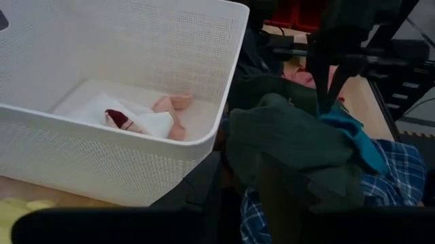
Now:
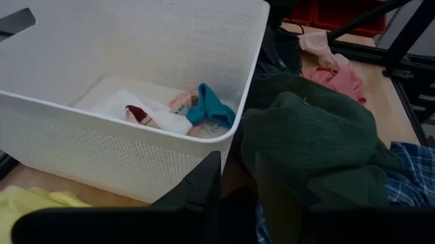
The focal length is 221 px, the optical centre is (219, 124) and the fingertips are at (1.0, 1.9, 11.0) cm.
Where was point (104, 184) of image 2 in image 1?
[86, 191]
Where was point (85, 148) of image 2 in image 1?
[65, 154]
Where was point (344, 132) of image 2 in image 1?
[323, 131]
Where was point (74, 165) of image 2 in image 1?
[53, 172]
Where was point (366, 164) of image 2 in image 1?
[343, 161]
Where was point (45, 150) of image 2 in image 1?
[21, 158]
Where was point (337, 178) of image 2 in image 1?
[317, 176]
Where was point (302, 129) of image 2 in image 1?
[287, 129]
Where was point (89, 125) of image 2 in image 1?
[67, 131]
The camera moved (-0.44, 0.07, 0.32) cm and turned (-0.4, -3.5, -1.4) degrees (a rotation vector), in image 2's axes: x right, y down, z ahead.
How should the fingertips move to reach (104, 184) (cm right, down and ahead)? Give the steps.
Match in image 1: (86, 191)
Lens distortion: small
Corrected for the turn = (86, 191) rotated by (0.4, 3.5, 1.4) degrees = (103, 184)
Shift in x = 103 - 104 = -1 px, too small to triangulate
Estimated depth ~ 30.5 cm
Right of the camera ~ -16.0 cm
Down from the camera ~ 8.4 cm
From the fingertips = (right, down, depth) - fingertips = (-16.0, 8.4, 30.5) - (1.0, 1.9, 11.0) = (-17.0, 6.5, 19.5) cm
Is that point where the fingertips would close? no
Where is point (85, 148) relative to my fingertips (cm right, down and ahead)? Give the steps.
Match in image 1: (65, 154)
Lens distortion: small
Corrected for the turn = (65, 154) rotated by (0.4, 3.5, 1.4) degrees = (84, 148)
Shift in x = 84 - 85 = -1 px, too small to triangulate
Estimated depth ~ 21.3 cm
Right of the camera = (x - centre x) * depth / focal length = (85 - 219) * 21.3 / 221 = -12.9 cm
Down from the camera = (y - centre y) * depth / focal length = (148 - 124) * 21.3 / 221 = 2.3 cm
From the fingertips = (right, down, depth) - fingertips = (-12.9, 2.3, 21.3) - (1.0, 1.9, 11.0) = (-13.9, 0.4, 10.3) cm
Is that point where the fingertips would close? no
